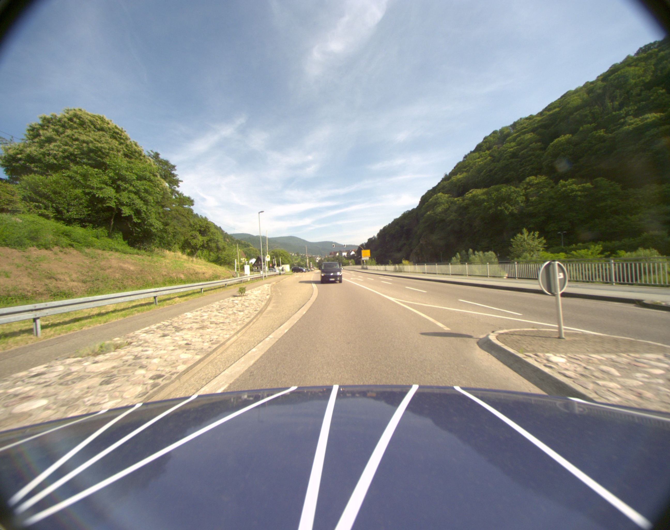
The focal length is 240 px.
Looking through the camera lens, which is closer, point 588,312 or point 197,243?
point 588,312

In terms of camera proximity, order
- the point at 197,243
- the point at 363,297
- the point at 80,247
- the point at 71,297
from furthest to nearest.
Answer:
the point at 197,243
the point at 80,247
the point at 71,297
the point at 363,297

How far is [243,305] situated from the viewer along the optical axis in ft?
32.2

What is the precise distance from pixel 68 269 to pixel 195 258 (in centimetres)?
2107

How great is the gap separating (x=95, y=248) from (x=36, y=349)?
73.9 feet

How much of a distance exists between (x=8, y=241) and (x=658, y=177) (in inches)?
5383

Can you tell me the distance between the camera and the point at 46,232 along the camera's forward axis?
19037 mm

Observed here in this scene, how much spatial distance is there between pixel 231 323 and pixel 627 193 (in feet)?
376

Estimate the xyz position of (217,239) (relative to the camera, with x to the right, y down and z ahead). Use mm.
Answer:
(-21765, -5131, 43234)

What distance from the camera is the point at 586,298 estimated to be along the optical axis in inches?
354

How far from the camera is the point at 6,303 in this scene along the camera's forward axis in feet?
40.5

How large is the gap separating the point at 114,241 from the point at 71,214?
4.49m

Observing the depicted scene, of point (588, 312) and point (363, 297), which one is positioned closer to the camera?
point (588, 312)

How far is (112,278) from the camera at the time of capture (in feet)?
64.0

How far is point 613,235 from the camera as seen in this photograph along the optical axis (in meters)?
69.0

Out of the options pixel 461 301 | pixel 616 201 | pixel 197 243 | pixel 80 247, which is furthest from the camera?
pixel 616 201

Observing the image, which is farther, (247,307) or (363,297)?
(363,297)

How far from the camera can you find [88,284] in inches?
681

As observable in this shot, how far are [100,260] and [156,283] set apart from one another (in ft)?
14.8

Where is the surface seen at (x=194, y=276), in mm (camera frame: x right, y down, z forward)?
(-18060, 1129, 29903)

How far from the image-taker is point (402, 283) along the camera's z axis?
64.8ft

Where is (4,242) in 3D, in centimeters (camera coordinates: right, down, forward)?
(-2170, -165, 1539)

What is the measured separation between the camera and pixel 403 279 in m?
24.2
